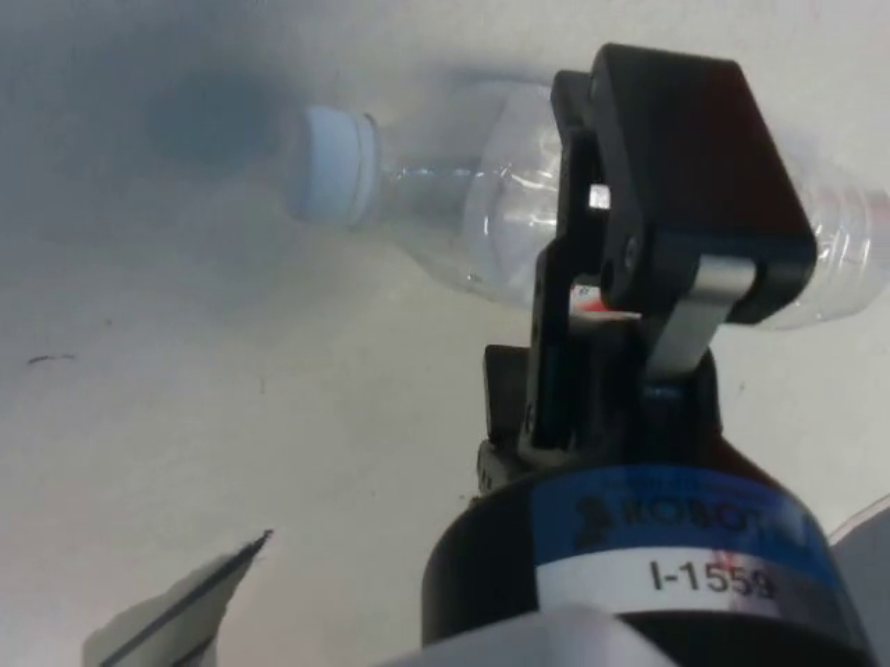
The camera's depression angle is 41 deg.
